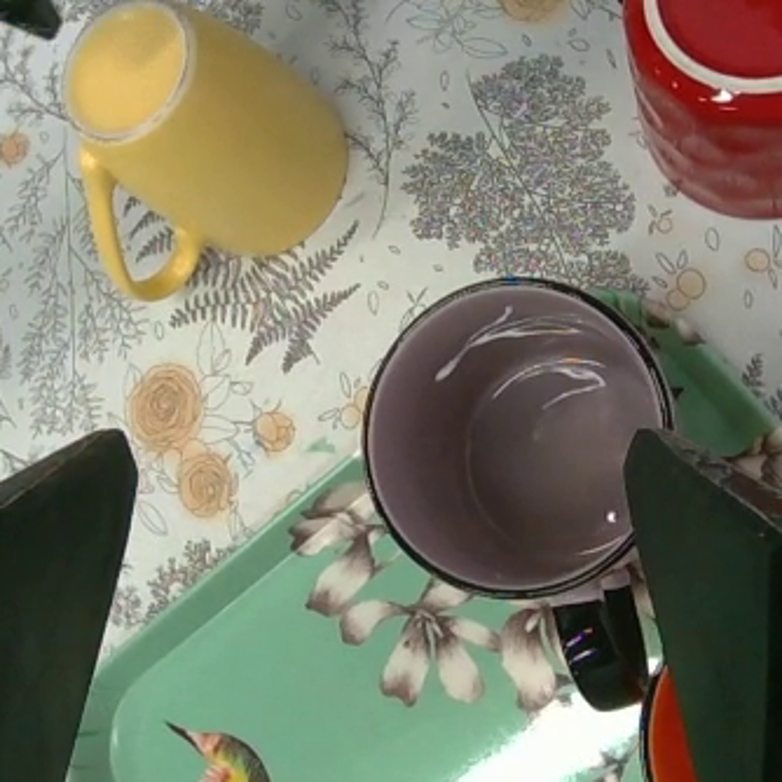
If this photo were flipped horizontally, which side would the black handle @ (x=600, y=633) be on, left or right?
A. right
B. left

B.

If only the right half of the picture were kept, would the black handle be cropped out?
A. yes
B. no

B.

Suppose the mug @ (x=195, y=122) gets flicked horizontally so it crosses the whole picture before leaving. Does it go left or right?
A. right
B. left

A.

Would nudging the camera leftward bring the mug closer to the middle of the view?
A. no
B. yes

B.

